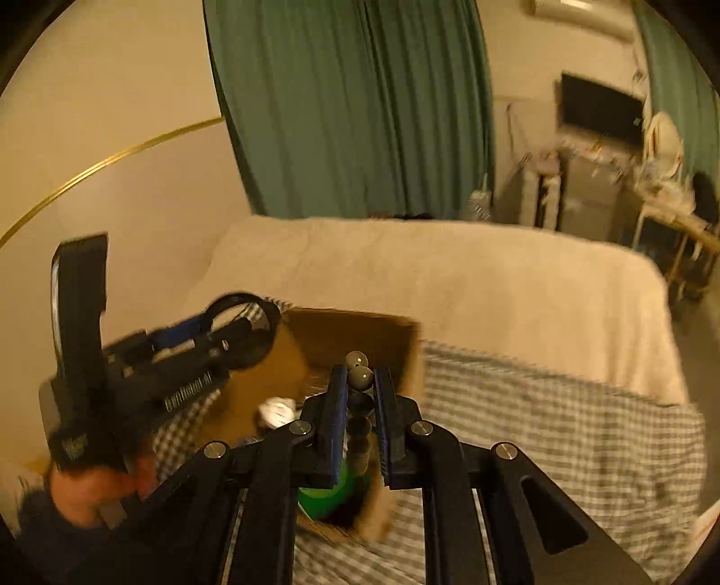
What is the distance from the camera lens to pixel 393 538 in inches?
9.82

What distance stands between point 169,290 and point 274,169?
0.73 metres

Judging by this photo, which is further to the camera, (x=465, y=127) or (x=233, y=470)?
(x=465, y=127)

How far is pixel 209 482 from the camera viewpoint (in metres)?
0.05

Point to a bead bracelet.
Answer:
(360, 378)

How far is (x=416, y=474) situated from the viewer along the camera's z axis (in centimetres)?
6.6

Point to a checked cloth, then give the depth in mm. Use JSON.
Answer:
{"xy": [563, 432], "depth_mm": 302}

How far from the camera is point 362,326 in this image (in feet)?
1.26

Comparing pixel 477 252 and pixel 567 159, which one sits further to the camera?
pixel 567 159

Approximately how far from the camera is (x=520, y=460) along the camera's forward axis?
61 millimetres

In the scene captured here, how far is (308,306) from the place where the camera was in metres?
0.58

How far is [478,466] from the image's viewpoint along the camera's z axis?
66 millimetres

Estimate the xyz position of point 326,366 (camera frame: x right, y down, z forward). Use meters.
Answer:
(-0.059, 0.115, 0.475)

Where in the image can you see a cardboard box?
(407, 356)

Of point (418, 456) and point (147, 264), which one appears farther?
point (147, 264)

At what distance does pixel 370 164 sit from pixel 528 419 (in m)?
2.00

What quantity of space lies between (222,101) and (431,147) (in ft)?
5.67

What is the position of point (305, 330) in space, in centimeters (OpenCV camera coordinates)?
(-8.5, 4.6, 43.0)

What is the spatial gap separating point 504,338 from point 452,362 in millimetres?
103

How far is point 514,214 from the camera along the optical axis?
1949 millimetres
